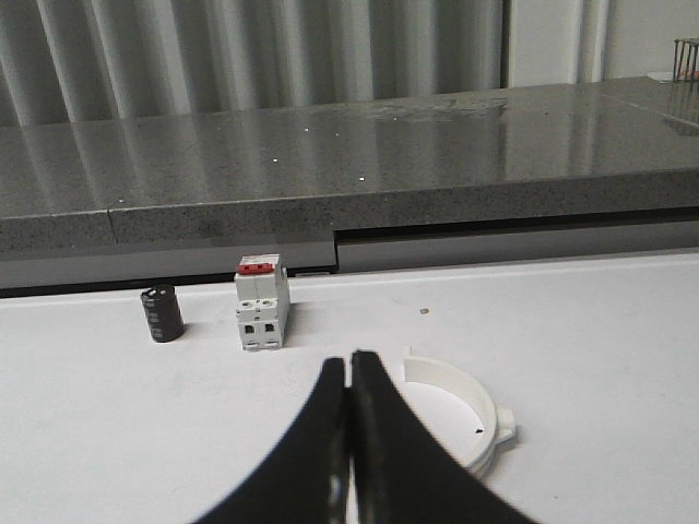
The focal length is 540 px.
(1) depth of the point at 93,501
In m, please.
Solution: approx. 0.340 metres
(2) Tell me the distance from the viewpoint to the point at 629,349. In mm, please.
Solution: approx. 436 millimetres
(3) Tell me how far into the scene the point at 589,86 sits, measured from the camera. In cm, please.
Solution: approx. 101.4 centimetres
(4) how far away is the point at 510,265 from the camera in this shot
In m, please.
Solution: approx. 0.584 metres
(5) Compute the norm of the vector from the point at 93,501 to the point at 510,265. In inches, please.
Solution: approx. 17.3 inches
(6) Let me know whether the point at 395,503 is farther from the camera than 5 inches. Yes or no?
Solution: no
